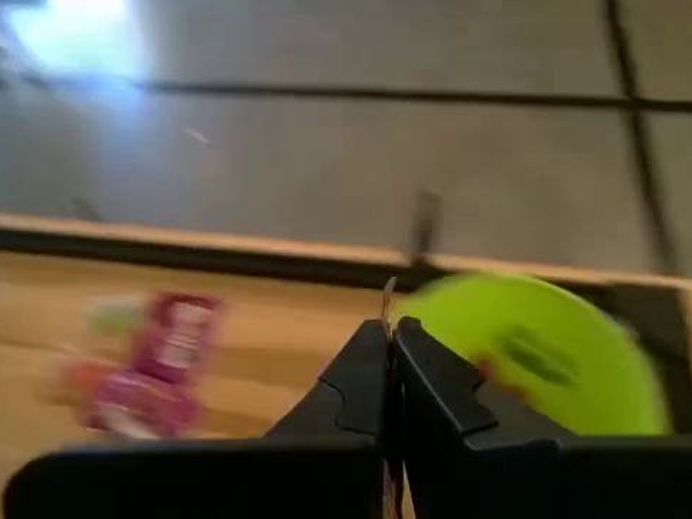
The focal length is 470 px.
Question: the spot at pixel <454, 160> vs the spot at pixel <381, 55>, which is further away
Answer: The spot at pixel <381, 55> lies farther out.

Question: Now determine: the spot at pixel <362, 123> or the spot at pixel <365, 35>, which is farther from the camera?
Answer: The spot at pixel <365, 35> lies farther out.

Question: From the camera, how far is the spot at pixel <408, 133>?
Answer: Close to 1.75 m.

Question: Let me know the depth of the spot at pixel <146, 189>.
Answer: It's about 1.74 m away.

